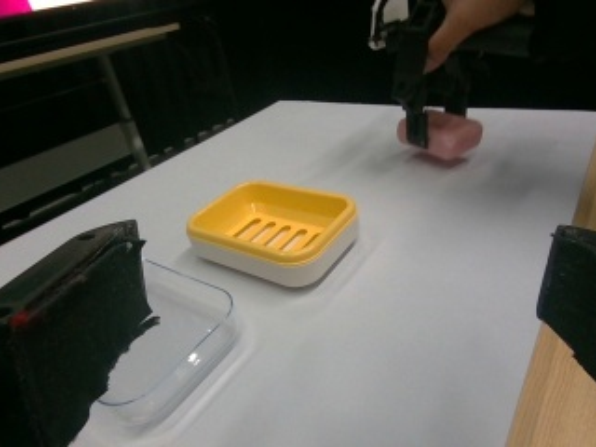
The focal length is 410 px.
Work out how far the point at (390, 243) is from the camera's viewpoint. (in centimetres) 33.4 cm
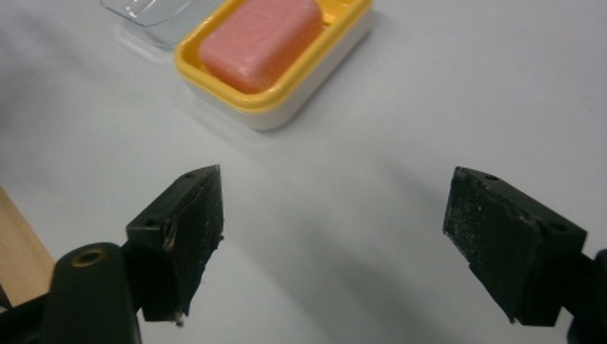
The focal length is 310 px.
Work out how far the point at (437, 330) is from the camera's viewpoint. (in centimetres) 14.5 cm
